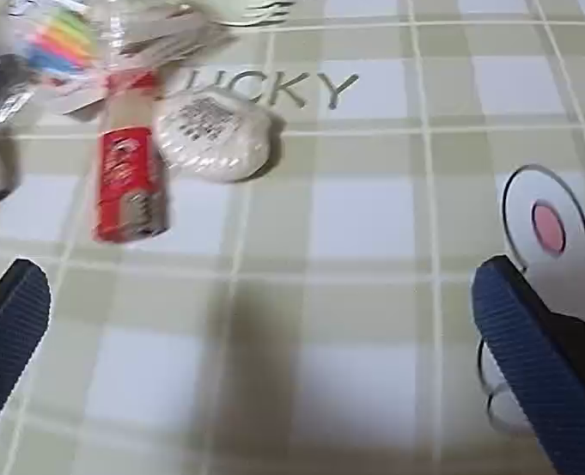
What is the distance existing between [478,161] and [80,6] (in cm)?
22.8

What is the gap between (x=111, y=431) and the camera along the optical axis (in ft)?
0.505

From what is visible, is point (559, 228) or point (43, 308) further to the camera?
point (559, 228)

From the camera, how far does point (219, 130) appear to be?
190 millimetres

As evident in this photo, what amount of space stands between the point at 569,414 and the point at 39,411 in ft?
0.511

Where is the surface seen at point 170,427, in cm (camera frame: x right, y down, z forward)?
(-3.6, 6.0, 15.3)

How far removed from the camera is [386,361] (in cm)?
15.6

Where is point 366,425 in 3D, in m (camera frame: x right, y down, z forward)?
(0.021, 0.056, 0.147)

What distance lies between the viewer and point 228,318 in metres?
0.169

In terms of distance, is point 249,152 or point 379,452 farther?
point 249,152

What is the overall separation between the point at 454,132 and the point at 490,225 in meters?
0.041

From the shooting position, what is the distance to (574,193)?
0.563 ft

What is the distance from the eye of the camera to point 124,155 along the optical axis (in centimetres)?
19.5

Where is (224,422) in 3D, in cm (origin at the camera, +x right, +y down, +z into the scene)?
(-1.9, 5.7, 15.3)

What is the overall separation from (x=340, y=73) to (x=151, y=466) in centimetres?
16.7

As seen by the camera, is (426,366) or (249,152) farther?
(249,152)

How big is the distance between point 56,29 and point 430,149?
19.7 centimetres

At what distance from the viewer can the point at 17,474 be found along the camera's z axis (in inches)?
5.81

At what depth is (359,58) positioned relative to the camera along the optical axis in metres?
0.217

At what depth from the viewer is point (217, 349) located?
16.5 centimetres

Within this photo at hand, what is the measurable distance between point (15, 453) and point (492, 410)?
15.0 cm

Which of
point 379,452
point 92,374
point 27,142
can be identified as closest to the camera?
point 379,452

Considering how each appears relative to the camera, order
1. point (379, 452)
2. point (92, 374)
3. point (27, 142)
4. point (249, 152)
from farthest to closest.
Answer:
point (27, 142), point (249, 152), point (92, 374), point (379, 452)
